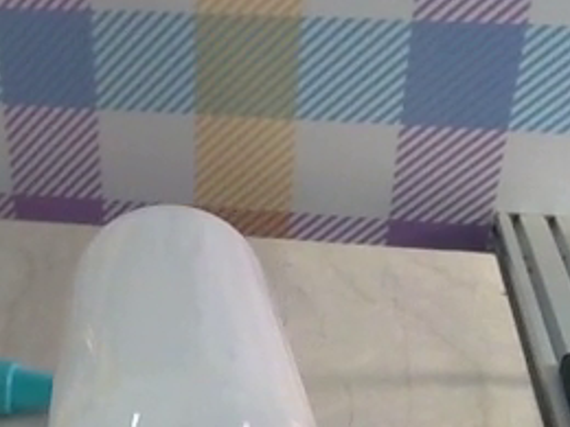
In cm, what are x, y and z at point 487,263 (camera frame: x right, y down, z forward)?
(15.6, 4.0, 69.4)

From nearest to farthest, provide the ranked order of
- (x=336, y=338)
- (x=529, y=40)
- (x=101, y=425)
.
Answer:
(x=101, y=425) → (x=336, y=338) → (x=529, y=40)

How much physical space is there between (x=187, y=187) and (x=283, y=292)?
188 mm

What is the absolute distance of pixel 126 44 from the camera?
2.406 ft

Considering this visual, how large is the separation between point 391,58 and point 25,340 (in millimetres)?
370

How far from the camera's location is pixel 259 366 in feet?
0.212

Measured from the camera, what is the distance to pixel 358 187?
30.54 inches

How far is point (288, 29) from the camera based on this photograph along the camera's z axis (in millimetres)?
719

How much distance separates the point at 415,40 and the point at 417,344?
260 mm

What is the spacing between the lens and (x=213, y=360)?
0.063 metres

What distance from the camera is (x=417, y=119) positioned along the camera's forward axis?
74.5cm

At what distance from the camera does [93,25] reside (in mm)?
727

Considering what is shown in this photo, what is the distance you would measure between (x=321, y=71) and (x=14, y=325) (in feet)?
1.076

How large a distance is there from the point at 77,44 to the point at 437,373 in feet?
1.337

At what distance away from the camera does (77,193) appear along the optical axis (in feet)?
2.612

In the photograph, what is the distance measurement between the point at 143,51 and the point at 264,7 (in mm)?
109

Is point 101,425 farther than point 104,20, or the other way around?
point 104,20

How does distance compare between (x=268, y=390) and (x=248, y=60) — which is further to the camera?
(x=248, y=60)

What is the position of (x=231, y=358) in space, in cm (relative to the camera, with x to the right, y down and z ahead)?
(-0.4, 1.1, 6.4)

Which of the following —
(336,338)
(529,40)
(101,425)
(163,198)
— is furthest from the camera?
(163,198)

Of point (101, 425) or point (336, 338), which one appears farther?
point (336, 338)

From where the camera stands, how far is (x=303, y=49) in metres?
0.726

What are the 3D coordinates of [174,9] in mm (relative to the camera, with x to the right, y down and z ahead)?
(-92, -168, 718)
